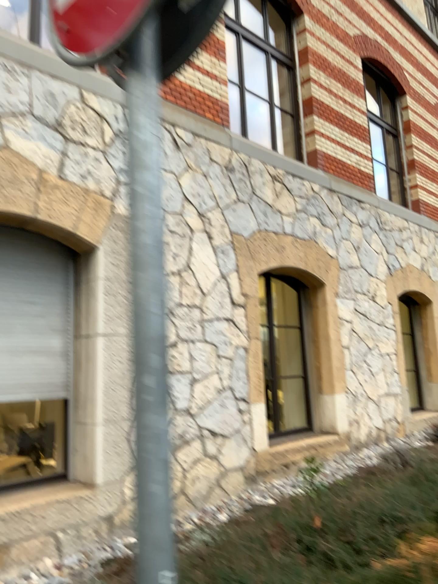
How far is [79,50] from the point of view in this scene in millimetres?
1103

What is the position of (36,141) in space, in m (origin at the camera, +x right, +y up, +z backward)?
(-1.36, 1.08, -3.66)

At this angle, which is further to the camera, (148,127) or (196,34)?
(196,34)

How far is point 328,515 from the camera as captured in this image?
3.04 meters

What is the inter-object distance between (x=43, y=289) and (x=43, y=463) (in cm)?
134

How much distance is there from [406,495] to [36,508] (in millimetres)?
2407

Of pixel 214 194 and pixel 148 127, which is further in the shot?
pixel 214 194

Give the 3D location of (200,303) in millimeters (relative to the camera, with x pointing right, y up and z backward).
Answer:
(-161, -165, -4555)

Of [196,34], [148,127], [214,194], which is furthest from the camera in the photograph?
[214,194]

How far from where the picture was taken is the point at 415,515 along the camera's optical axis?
285 cm

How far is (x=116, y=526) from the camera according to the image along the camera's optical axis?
356 centimetres

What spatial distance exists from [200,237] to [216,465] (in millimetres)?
2126

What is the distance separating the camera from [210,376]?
14.9ft

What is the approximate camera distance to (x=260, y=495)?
14.5 ft

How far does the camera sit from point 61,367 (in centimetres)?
392

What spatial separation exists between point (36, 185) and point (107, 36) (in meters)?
2.76

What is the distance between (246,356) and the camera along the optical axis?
4.94m

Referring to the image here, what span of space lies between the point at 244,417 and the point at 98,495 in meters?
1.71

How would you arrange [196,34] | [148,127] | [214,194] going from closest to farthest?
[148,127] → [196,34] → [214,194]

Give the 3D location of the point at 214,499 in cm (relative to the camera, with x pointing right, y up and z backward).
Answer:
(-3, -190, -434)

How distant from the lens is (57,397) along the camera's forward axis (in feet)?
12.6

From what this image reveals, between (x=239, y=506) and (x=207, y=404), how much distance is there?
0.92 meters
